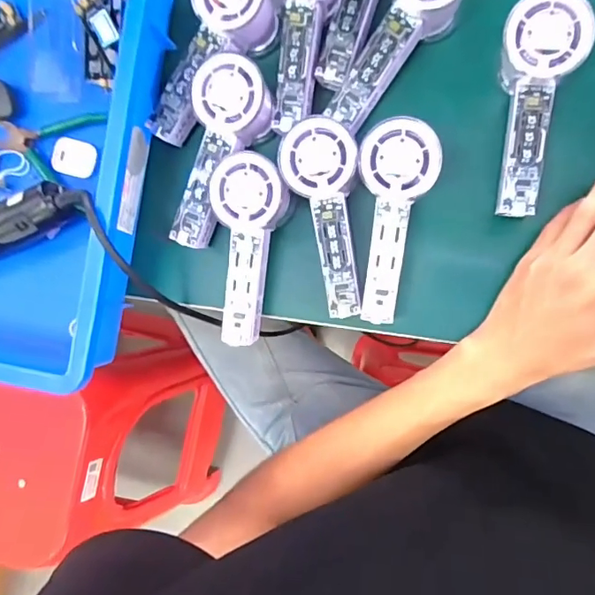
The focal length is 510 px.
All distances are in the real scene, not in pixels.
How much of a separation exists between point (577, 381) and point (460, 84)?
0.328 meters

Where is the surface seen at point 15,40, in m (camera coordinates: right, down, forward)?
(-0.251, -0.229, 0.482)

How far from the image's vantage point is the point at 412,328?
0.424 meters

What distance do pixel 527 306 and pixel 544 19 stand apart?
19.6 cm

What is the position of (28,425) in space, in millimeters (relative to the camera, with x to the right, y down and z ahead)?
(-397, 191, 767)

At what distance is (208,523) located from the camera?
1.213 ft

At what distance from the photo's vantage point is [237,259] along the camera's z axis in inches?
16.28

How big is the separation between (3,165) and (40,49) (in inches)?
4.23

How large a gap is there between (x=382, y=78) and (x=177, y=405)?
109.3cm

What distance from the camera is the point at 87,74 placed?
18.54 inches

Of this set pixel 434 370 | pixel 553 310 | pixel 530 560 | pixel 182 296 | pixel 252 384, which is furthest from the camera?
pixel 252 384

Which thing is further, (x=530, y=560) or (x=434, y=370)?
(x=434, y=370)

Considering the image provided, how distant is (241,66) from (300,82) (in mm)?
46

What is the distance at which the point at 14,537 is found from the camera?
0.789 m

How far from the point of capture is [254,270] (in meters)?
0.413

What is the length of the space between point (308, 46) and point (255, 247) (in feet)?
0.522

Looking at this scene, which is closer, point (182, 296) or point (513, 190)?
point (513, 190)

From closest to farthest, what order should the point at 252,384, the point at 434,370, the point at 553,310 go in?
the point at 553,310 → the point at 434,370 → the point at 252,384

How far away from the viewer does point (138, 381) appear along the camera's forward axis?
0.925 m

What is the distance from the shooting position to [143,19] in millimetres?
399

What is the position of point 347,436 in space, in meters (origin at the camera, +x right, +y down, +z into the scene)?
(0.041, 0.113, 0.406)

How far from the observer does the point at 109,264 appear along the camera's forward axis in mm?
401
